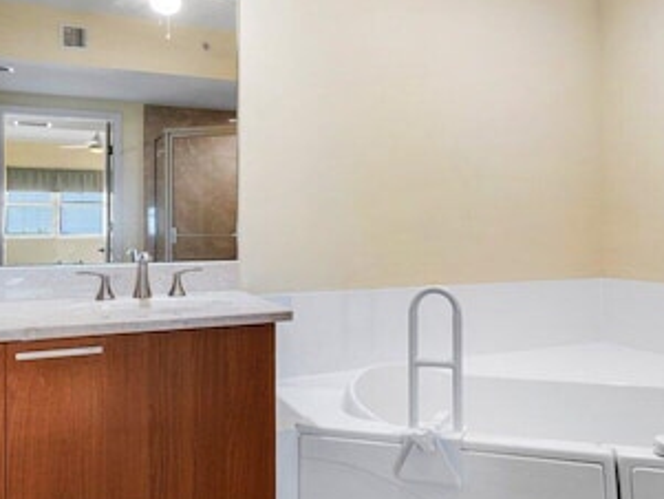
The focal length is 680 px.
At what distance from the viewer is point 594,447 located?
1.73m

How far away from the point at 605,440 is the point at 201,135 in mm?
1866

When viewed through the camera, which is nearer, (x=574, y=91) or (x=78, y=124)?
(x=78, y=124)

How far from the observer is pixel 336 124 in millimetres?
2712

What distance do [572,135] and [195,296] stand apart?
1.89 meters

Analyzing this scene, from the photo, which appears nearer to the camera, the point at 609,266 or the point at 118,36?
the point at 118,36

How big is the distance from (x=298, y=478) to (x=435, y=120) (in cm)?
158

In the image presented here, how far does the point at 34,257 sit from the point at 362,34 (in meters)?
1.47

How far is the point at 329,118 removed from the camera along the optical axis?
2.70 metres

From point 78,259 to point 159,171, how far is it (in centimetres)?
41

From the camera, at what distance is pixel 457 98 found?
291 cm

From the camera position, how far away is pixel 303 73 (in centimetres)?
267

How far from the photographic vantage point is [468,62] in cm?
293

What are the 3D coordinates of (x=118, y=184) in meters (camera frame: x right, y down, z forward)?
(-0.73, -0.23, 2.49)

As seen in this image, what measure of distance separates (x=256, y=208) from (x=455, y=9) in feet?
4.08

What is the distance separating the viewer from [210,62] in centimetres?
258

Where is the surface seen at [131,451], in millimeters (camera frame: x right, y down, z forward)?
(-519, 537, 1879)

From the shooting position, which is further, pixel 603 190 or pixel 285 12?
pixel 603 190

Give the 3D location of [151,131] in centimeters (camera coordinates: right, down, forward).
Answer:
(-63, -42, 252)

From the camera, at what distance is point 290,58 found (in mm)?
2650

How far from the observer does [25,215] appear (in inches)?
93.9
